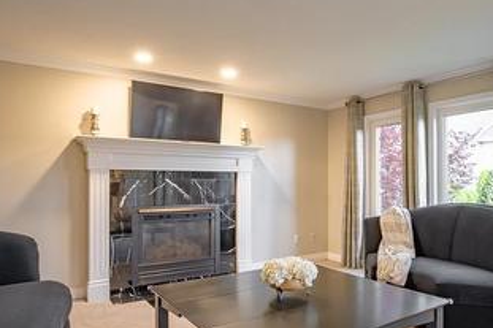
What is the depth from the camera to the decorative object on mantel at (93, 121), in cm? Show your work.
Edge pixels: (93, 108), (93, 135)
True span parallel to the image plane ≈ 27.2 cm
Apparent span = 135 - 108 = 27 px
Focal length ≈ 360 px
Distance from the camera = focal length * true span / apparent span = 360 * 27.2 / 27 = 362.7 cm
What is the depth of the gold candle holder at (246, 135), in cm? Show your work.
Edge pixels: (244, 121), (244, 146)
True span parallel to the image plane ≈ 31.1 cm
Apparent span = 146 - 121 = 25 px
Distance from the camera = focal length * true span / apparent span = 360 * 31.1 / 25 = 447.8 cm
